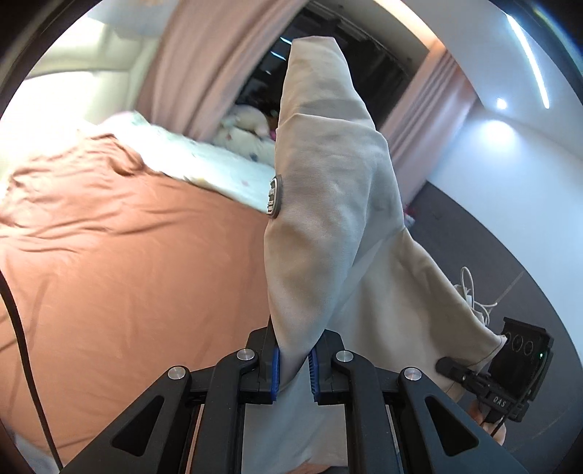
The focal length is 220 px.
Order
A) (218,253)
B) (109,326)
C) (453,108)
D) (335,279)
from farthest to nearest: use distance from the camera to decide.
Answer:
(453,108)
(218,253)
(109,326)
(335,279)

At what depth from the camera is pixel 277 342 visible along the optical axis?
0.086 m

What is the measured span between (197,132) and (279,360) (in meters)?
1.598

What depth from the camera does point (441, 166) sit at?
172.8 centimetres

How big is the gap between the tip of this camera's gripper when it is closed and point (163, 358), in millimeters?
389

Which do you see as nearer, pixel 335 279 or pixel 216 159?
pixel 335 279

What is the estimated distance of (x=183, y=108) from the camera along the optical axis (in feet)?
3.764

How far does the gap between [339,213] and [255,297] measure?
0.583 metres

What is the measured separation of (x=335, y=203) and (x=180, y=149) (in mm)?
1249

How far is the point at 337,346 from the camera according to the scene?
0.085 meters

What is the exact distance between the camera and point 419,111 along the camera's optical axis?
1366 millimetres

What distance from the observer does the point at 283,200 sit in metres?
0.095

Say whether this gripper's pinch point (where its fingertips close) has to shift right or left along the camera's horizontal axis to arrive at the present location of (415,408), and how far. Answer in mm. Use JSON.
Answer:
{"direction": "right", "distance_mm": 36}

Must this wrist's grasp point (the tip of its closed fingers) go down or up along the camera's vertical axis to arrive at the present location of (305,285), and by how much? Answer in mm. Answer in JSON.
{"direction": "up", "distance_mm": 21}

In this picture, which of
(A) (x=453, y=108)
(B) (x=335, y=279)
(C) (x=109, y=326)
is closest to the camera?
(B) (x=335, y=279)

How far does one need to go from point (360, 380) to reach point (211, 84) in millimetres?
1623

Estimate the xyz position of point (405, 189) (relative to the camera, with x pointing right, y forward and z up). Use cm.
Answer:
(100.7, 178.8, 55.2)

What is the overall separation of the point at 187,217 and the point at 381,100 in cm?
190.9

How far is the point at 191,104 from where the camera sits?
1.143 metres

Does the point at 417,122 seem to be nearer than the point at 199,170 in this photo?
No

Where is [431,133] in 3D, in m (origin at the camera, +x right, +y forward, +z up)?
(1.200, 1.477, 1.025)

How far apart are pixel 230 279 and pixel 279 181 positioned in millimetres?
581

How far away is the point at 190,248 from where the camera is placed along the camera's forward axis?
63.8 centimetres

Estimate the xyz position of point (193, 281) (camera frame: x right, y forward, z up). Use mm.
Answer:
(-268, 557, -81)

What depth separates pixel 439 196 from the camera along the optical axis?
171.0cm

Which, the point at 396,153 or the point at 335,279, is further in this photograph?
the point at 396,153

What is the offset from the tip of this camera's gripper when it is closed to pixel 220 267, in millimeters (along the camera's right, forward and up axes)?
(-220, 520, -14)
